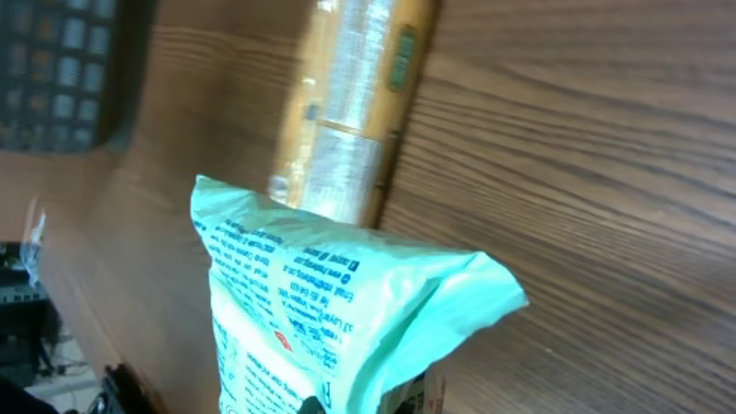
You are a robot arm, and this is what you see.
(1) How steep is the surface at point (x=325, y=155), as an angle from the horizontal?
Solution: 2°.
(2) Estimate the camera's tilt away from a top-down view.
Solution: 44°.
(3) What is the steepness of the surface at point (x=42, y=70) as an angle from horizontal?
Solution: 86°.
